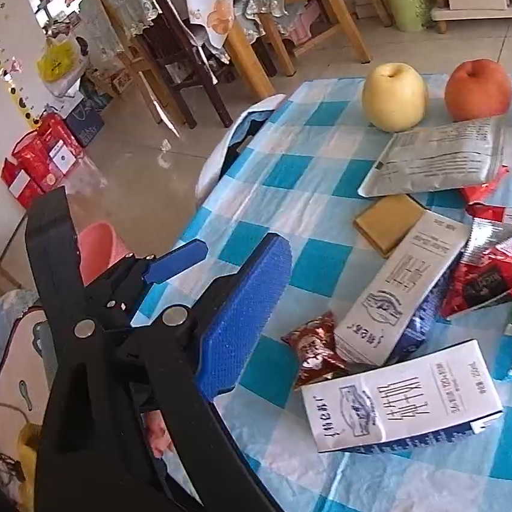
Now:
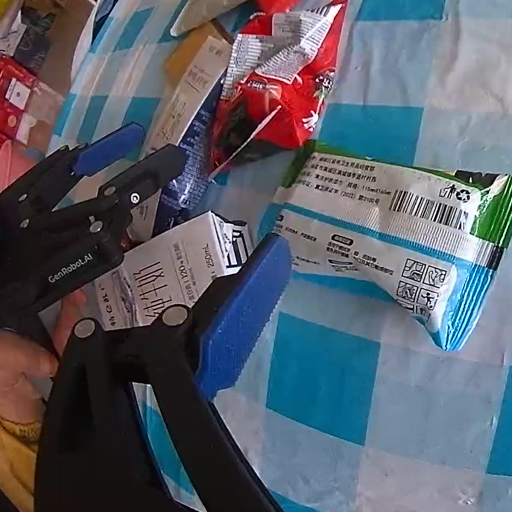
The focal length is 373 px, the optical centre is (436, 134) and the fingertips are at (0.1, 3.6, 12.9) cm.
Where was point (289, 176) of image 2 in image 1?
out of view
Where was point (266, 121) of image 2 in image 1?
out of view
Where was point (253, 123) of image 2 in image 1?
[507, 283]
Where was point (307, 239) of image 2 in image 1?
out of view
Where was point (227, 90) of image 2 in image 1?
[468, 257]
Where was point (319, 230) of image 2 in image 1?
out of view
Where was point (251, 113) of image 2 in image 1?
[505, 276]
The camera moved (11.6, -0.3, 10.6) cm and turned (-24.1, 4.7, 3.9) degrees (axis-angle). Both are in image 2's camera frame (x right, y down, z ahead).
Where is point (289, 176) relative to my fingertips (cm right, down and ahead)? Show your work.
Match in image 1: out of view, so can't triangulate
Estimated depth ≈ 18.1 cm
Right of the camera ≈ -7.6 cm
Down from the camera ≈ 2.1 cm
Offset = (right, down, depth) − fingertips = (-7.6, 2.1, 18.1) − (0.1, 3.6, 12.9) = (-7.7, -1.5, 5.2) cm
If I closed now, would that point be between the fingertips? no
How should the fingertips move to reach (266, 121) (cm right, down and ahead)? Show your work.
Match in image 1: out of view, so can't triangulate
Estimated depth ≈ 16.2 cm
Right of the camera ≈ -8.0 cm
Down from the camera ≈ -0.6 cm
Offset = (right, down, depth) − fingertips = (-8.0, -0.6, 16.2) − (0.1, 3.6, 12.9) = (-8.1, -4.2, 3.3) cm
If I closed now, would that point be between the fingertips? no
